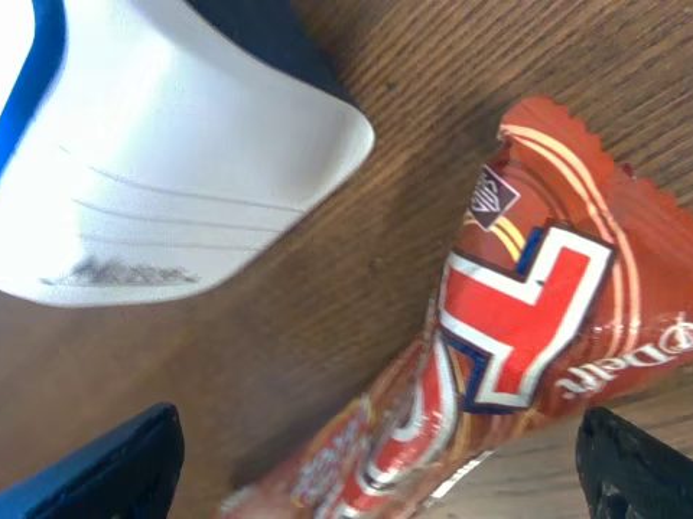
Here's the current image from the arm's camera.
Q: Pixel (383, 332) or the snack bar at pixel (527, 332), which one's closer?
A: the snack bar at pixel (527, 332)
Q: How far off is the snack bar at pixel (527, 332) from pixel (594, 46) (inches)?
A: approximately 2.4 in
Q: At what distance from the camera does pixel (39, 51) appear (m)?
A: approximately 0.080 m
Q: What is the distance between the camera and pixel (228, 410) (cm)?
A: approximately 16.8 cm
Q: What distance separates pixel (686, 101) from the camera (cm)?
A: approximately 8.5 cm
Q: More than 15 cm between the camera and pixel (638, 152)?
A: no
